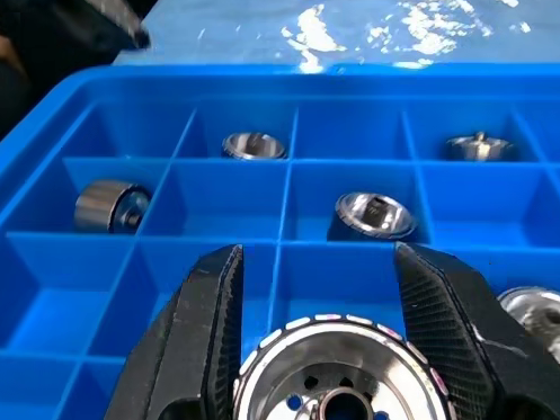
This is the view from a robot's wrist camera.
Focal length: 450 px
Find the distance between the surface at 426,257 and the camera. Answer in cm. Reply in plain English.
The surface at 426,257 has a depth from the camera of 8.8 centimetres.
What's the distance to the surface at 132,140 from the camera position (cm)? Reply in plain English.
The depth of the surface at 132,140 is 24.4 centimetres.
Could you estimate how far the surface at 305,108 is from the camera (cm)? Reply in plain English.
Along the camera's viewing axis, the surface at 305,108 is 22.6 centimetres out.
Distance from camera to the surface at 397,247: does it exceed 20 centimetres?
no
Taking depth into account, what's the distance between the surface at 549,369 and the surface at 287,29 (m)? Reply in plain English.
Straight-line distance, the surface at 549,369 to the surface at 287,29: 0.409 metres.
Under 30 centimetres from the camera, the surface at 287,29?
no
